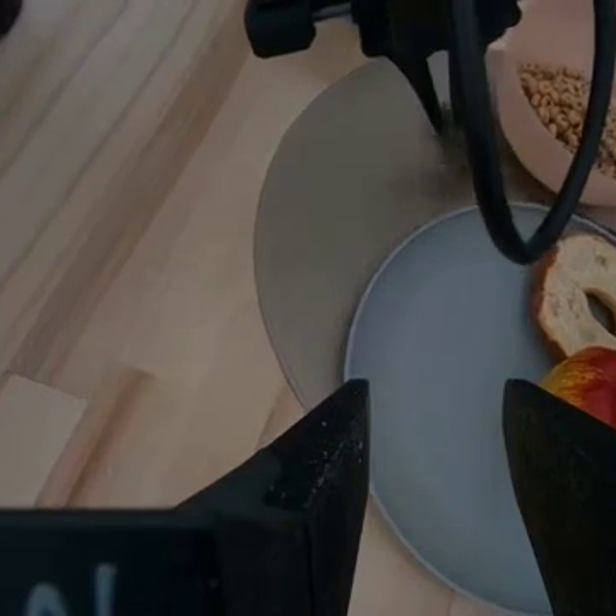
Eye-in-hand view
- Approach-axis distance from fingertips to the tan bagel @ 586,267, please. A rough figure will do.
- Around 29 cm forward.
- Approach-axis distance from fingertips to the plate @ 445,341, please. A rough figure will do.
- Around 24 cm forward.
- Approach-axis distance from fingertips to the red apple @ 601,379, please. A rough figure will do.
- Around 18 cm forward.
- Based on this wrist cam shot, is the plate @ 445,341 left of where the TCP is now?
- no
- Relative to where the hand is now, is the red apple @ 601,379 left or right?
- Looks like right.
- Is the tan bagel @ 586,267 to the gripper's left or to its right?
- Looks like right.
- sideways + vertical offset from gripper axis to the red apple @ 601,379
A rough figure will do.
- It's 10 cm right and 8 cm down in the gripper's frame.
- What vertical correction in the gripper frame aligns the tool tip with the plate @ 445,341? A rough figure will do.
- The TCP, moving up or down in the end effector's frame to center on the plate @ 445,341, needs to go 9 cm down.
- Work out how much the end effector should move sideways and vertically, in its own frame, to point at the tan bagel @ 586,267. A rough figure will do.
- Move 13 cm right and 5 cm down.
